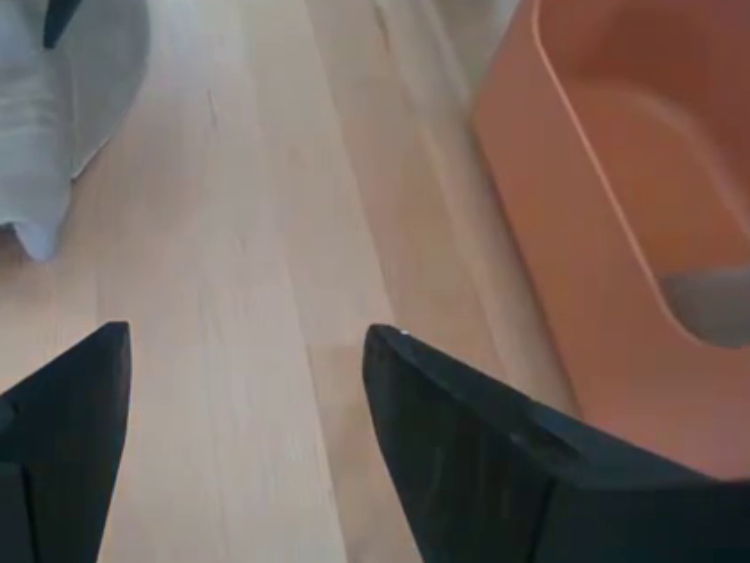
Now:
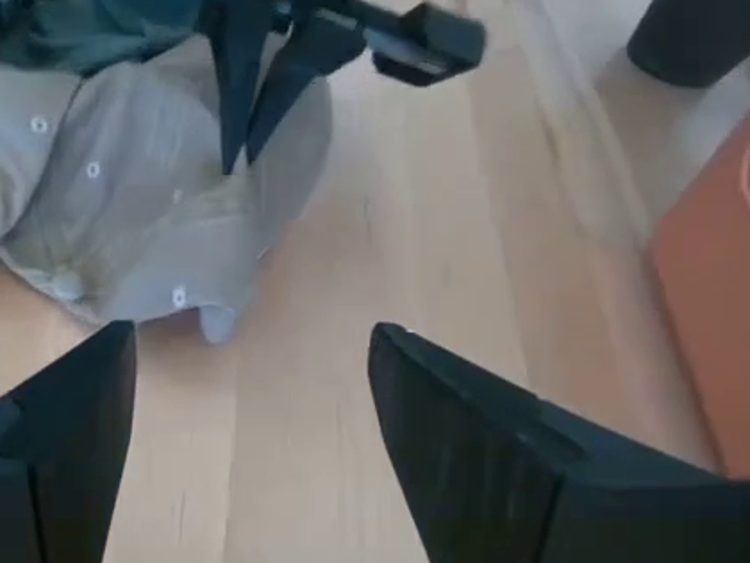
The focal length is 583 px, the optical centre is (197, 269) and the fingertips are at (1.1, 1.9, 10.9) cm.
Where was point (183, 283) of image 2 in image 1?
out of view
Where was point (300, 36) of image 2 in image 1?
out of view
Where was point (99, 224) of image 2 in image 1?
out of view
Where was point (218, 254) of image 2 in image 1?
[19, 166]
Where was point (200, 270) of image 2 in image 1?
[2, 186]
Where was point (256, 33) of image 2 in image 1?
out of view
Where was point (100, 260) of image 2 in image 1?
out of view
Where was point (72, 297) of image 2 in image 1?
out of view
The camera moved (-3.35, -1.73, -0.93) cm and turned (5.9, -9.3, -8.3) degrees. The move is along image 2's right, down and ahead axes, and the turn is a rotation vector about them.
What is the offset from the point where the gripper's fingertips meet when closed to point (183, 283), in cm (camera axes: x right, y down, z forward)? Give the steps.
Match in image 1: out of view, so can't triangulate
Depth by eye ≈ 23.7 cm
Right of the camera = (x - centre x) · depth / focal length = (183 - 197) · 23.7 / 583 = -0.6 cm
Down from the camera = (y - centre y) · depth / focal length = (283 - 269) · 23.7 / 583 = 0.6 cm
From the fingertips = (right, down, depth) - fingertips = (-0.6, 0.6, 23.7) - (1.1, 1.9, 10.9) = (-1.7, -1.3, 12.8) cm
Is that point where the fingertips would close? no
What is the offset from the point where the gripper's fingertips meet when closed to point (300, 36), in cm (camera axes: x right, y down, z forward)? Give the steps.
Match in image 1: out of view, so can't triangulate
Depth by eye ≈ 25.8 cm
Right of the camera = (x - centre x) · depth / focal length = (300 - 197) · 25.8 / 583 = 4.6 cm
Down from the camera = (y - centre y) · depth / focal length = (36 - 269) · 25.8 / 583 = -10.3 cm
From the fingertips = (right, down, depth) - fingertips = (4.6, -10.3, 25.8) - (1.1, 1.9, 10.9) = (3.5, -12.2, 14.9) cm
Is that point where the fingertips would close? no
